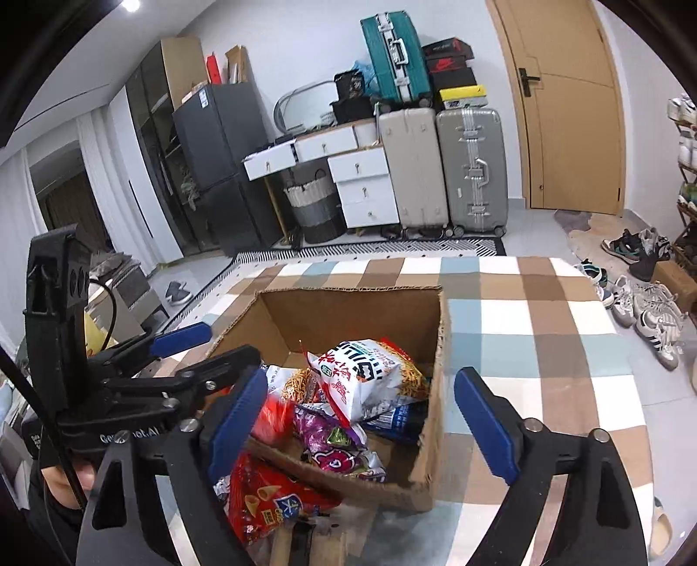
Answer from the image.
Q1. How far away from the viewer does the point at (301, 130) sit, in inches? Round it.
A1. 68 in.

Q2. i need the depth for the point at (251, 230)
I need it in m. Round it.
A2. 1.98 m.

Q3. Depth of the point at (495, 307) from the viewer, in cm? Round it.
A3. 33 cm.

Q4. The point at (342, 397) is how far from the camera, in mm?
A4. 179 mm.

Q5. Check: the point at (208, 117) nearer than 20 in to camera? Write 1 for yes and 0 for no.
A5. 0

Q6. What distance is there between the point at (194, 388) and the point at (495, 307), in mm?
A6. 345 mm.

